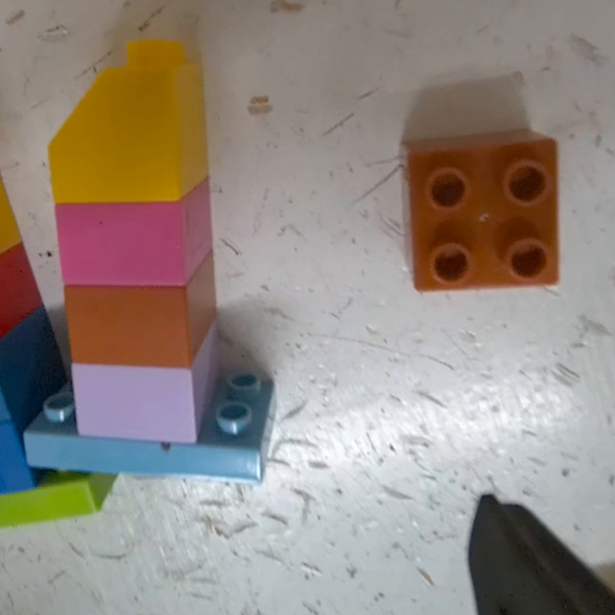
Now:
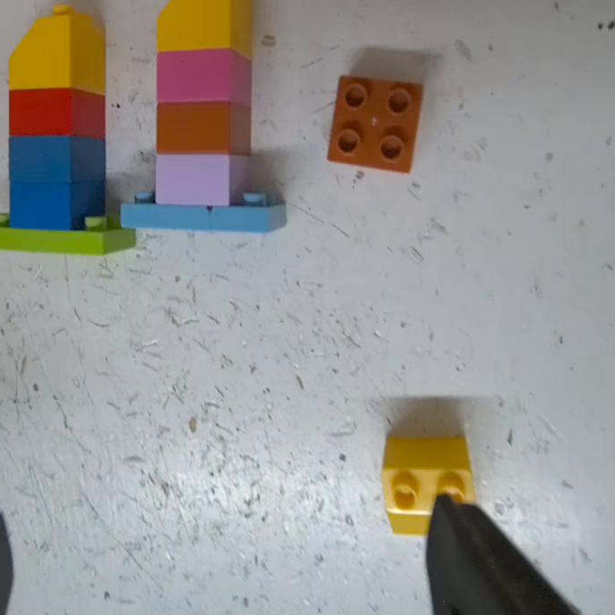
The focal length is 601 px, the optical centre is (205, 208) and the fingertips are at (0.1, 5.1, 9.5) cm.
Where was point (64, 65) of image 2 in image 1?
out of view
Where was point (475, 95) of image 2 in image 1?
out of view
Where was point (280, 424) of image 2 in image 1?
out of view
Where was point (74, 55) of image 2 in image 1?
out of view
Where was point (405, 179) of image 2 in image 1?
[545, 286]
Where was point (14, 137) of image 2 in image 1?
out of view
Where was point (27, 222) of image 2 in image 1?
out of view
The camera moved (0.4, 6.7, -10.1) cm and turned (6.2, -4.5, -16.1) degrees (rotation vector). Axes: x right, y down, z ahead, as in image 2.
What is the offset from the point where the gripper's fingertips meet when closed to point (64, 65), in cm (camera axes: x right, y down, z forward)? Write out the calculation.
Same point in image 1: out of view, so can't triangulate
Depth ≈ 25.8 cm
Right of the camera ≈ -6.1 cm
Down from the camera ≈ -5.7 cm
Offset = (right, down, depth) - fingertips = (-6.1, -5.7, 25.8) - (0.1, 5.1, 9.5) = (-6.2, -10.8, 16.3) cm
If I closed now, would that point be between the fingertips? no
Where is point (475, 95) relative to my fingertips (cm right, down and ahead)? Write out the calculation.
Same point in image 1: out of view, so can't triangulate
Depth ≈ 23.7 cm
Right of the camera ≈ 10.6 cm
Down from the camera ≈ -4.2 cm
Offset = (right, down, depth) - fingertips = (10.6, -4.2, 23.7) - (0.1, 5.1, 9.5) = (10.5, -9.3, 14.2) cm
If I closed now, would that point be between the fingertips? no
